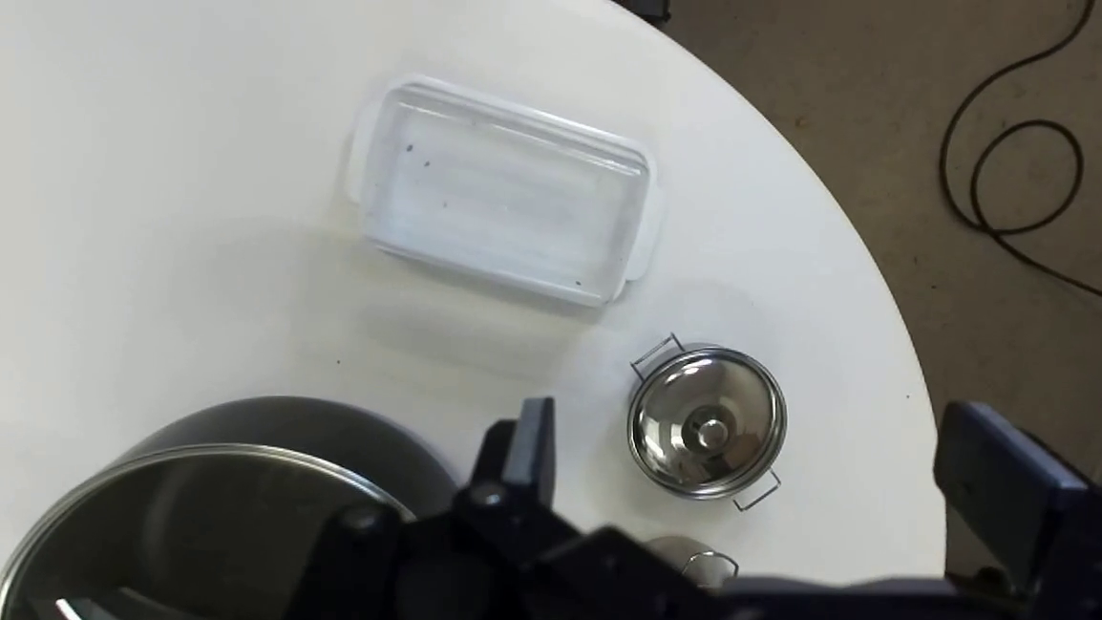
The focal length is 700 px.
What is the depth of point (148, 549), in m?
0.45
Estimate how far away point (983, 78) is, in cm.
112.2
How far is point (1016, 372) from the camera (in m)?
1.24
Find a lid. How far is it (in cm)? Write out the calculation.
Pixel: (680, 406)
Opposite edges: (627, 422), (785, 422)
Size in the image = 785 - 627 = 158 px
True size ≈ 9.8 cm
Depth = focal length * true size / size in the image = 700 * 9.8 / 158 = 43.4 cm
